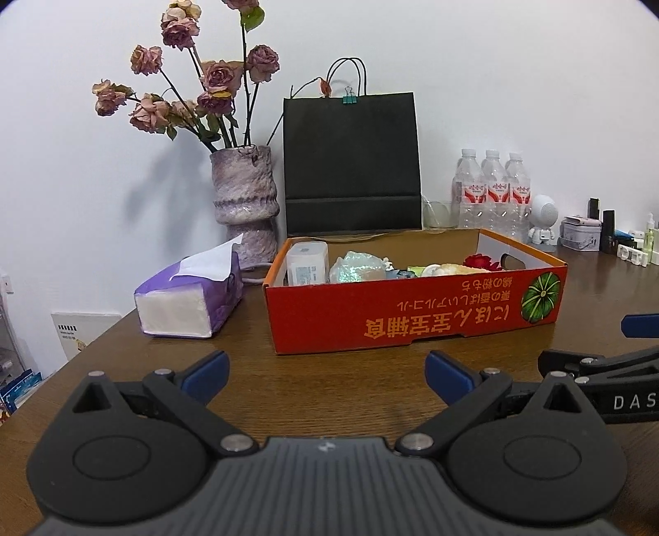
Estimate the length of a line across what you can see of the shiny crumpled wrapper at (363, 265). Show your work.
Actual size ≈ 5.7 cm
Endpoints: (331, 268), (385, 264)
Size in the image = √((385 - 331)² + (268 - 264)²) = 54 px
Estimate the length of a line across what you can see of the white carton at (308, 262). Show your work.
Actual size ≈ 4.4 cm
Endpoints: (286, 264), (328, 262)
Size in the image = √((328 - 286)² + (264 - 262)²) = 42 px
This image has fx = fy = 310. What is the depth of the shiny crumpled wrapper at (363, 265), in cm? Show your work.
Distance from the camera = focal length · actual size / size in the image = 310 · 5.7 / 54 = 32.7 cm
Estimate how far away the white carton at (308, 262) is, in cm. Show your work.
Distance from the camera = focal length · actual size / size in the image = 310 · 4.4 / 42 = 32.5 cm
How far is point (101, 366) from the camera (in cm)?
26.4
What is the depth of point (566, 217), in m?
0.612
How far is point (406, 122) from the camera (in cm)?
49.7
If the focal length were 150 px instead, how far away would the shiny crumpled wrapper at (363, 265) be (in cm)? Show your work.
Distance from the camera = focal length · actual size / size in the image = 150 · 5.7 / 54 = 15.8 cm
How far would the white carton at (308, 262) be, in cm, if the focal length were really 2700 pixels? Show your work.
Distance from the camera = focal length · actual size / size in the image = 2700 · 4.4 / 42 = 282.9 cm
